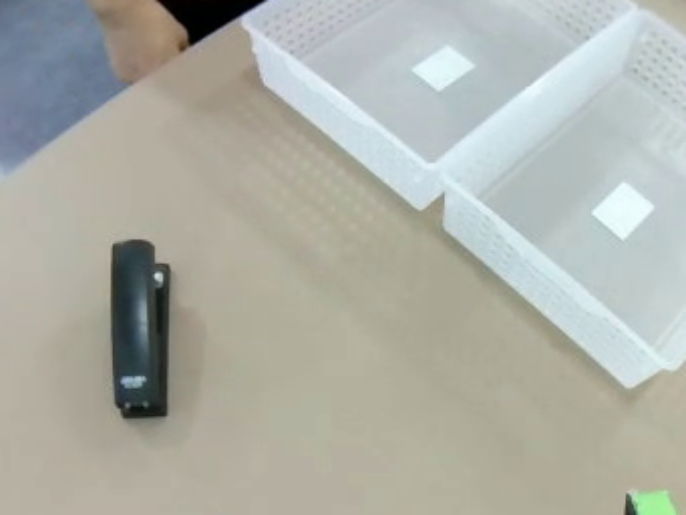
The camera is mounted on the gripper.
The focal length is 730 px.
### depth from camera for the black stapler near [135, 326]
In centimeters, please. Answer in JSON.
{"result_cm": 47.3}

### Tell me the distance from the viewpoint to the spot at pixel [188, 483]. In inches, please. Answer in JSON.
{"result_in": 18.5}

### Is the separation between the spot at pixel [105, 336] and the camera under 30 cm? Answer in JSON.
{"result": false}

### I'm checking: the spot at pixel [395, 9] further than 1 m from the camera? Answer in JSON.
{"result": false}

